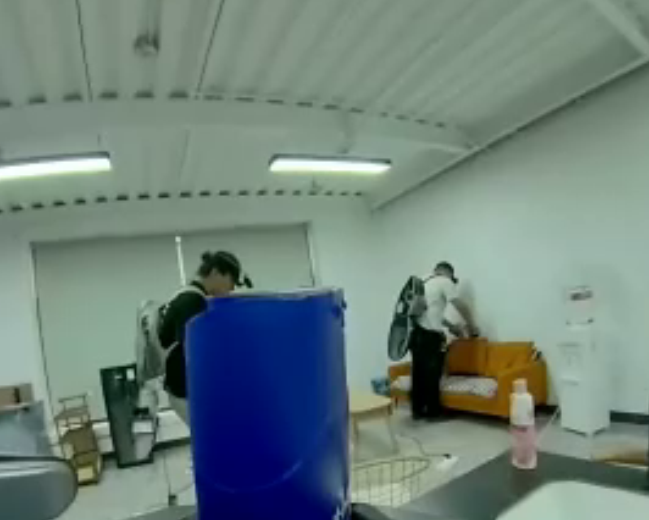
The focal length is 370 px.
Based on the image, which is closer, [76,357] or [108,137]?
[108,137]

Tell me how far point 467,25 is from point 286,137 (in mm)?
1776

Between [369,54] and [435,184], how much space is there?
2.23 meters

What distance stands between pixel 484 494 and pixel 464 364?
129.02 inches

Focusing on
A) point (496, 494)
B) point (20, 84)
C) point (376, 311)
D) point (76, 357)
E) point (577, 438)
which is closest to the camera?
point (496, 494)

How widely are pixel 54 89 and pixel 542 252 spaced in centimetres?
398.7

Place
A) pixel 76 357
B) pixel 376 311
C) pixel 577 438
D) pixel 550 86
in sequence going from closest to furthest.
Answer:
pixel 577 438 < pixel 550 86 < pixel 76 357 < pixel 376 311

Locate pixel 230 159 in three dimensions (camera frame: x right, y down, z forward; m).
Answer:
(-0.913, -1.011, 3.576)

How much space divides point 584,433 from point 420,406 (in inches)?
61.25

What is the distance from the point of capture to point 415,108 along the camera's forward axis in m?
3.15

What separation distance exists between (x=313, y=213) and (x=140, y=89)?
3013 millimetres

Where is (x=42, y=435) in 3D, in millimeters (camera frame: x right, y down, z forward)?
(-2851, 1684, 2785)

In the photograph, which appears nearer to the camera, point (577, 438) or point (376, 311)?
point (577, 438)

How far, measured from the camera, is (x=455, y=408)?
132.05 inches

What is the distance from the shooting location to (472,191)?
12.679ft

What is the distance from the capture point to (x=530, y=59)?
8.333 ft

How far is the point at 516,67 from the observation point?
263.1 centimetres

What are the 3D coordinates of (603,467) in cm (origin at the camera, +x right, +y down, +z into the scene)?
(67.2, 45.1, 66.6)

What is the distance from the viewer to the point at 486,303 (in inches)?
145.93

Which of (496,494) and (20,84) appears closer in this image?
(496,494)

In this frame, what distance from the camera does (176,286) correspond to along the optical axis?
4120mm

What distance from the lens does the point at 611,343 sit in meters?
2.56

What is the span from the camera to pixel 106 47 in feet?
5.87
